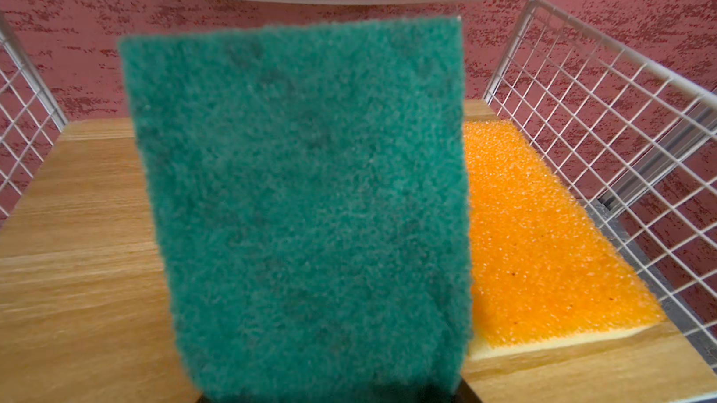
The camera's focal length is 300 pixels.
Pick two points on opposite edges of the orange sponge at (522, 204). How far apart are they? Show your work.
Physical size: about 11.6 cm
Opposite edges: (497, 121), (565, 346)
Apparent size = sqrt((565 - 497)^2 + (346 - 121)^2) = 235 px
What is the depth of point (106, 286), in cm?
12.5
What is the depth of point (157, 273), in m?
0.13
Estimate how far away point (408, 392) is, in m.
0.07
